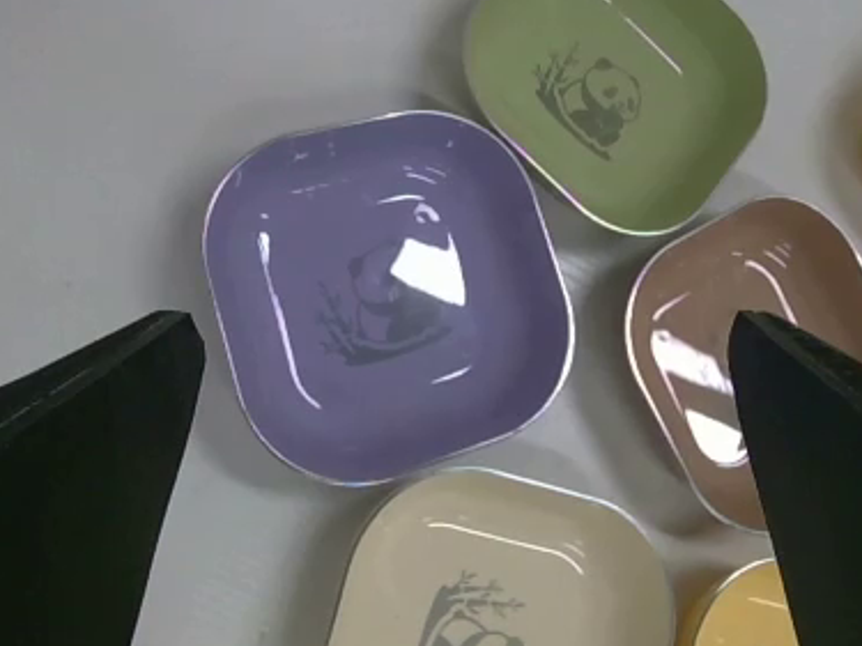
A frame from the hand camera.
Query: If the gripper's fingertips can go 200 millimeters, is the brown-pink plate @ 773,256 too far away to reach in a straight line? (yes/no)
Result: Yes.
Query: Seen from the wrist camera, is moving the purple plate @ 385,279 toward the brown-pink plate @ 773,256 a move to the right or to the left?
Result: Right.
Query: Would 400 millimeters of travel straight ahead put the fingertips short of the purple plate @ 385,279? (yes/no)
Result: No.
